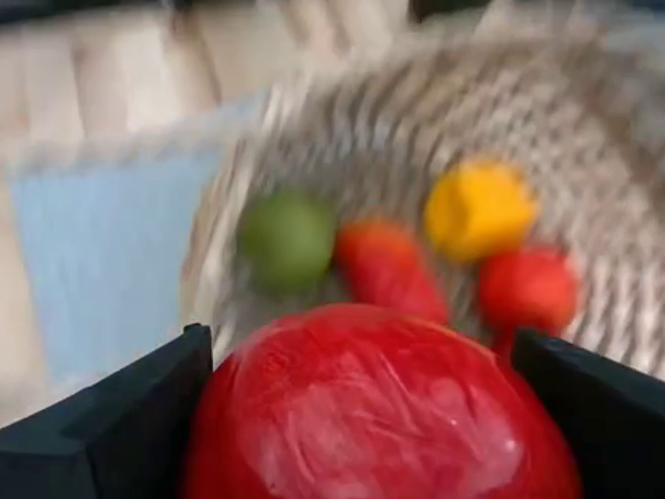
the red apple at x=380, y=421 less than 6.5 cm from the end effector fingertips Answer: Yes.
